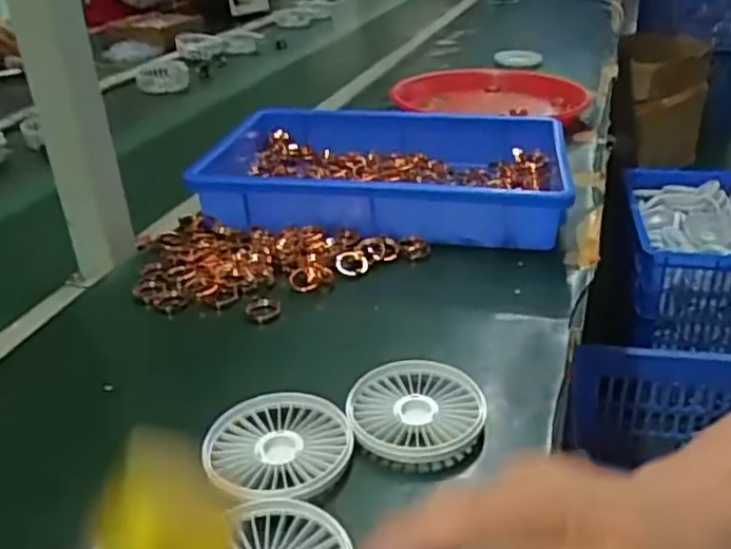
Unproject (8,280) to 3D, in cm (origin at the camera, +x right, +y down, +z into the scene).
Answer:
(-32.4, 0.5, 66.1)

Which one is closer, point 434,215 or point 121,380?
point 121,380

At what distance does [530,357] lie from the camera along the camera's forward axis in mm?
512

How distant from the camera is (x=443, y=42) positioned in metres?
1.531

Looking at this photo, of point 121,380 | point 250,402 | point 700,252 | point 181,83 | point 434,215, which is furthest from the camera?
point 700,252

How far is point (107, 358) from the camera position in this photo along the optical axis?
517mm

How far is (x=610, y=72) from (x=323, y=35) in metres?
0.668

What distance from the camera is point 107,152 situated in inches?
22.96

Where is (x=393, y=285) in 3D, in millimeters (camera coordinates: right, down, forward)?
(24, 9, 597)

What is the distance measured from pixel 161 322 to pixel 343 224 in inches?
7.32

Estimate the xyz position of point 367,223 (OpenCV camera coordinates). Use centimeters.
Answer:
(0.2, -4.7, 64.8)

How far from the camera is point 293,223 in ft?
2.169

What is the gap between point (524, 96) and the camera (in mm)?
1085

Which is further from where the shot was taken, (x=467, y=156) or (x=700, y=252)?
(x=700, y=252)

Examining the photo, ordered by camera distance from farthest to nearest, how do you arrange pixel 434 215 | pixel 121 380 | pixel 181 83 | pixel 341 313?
pixel 181 83
pixel 434 215
pixel 341 313
pixel 121 380

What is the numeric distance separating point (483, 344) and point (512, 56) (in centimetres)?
98.1

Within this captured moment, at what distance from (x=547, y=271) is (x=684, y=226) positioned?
3.286 feet

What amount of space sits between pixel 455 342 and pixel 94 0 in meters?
1.382

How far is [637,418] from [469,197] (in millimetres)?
656

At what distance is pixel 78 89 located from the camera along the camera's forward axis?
545 millimetres

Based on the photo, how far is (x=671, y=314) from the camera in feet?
4.610

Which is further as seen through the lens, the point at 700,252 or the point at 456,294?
the point at 700,252

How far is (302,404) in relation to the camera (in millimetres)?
463
